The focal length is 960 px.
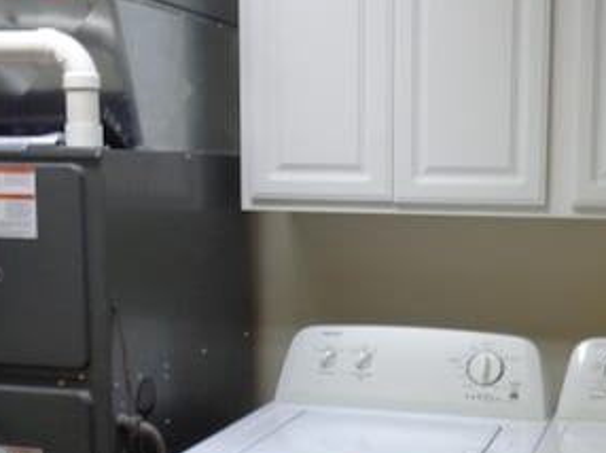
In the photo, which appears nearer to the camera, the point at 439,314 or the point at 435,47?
the point at 435,47

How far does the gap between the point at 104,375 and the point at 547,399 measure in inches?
42.2

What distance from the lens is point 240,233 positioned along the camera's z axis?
2506mm

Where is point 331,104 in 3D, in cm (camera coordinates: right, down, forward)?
(7, -27, 218)

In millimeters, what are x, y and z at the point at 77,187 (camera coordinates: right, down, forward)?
(-427, -71, 1922)

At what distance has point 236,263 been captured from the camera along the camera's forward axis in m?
2.48

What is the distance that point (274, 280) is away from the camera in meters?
2.60

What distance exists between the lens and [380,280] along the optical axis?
2.51 meters

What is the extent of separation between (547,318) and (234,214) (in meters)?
0.83

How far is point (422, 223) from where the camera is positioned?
2453 mm

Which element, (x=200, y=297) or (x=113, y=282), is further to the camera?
(x=200, y=297)

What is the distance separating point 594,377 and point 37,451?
1.19 metres

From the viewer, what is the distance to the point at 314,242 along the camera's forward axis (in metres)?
2.56

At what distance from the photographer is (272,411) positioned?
7.37 feet

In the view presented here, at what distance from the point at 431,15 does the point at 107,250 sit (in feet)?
2.75

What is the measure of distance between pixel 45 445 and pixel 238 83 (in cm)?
105

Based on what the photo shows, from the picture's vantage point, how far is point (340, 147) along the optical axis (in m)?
2.18

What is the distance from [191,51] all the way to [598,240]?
107 centimetres

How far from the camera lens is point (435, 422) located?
2114 millimetres

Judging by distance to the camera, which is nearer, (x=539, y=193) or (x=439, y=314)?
(x=539, y=193)

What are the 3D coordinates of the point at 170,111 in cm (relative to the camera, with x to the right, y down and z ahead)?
(-29, -26, 224)
